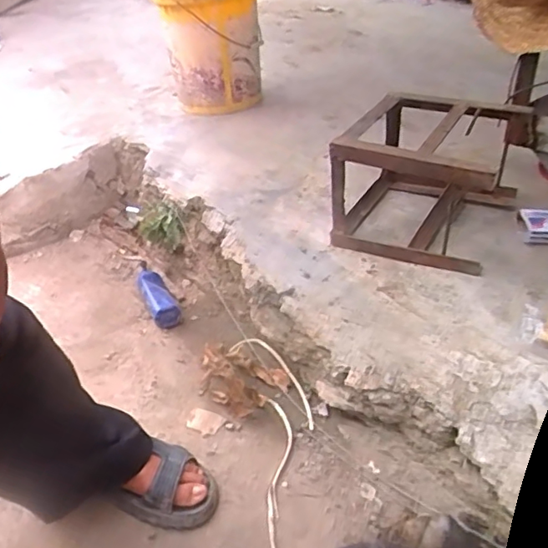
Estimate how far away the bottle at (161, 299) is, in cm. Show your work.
Endpoints: (141, 269), (175, 326)
Actual size ~ 15.6 cm
Apparent size = sqrt((175 - 141)**2 + (326 - 269)**2) = 66 px
Focal length ~ 550 px
Depth = focal length * actual size / apparent size = 550 * 15.6 / 66 = 130.0 cm
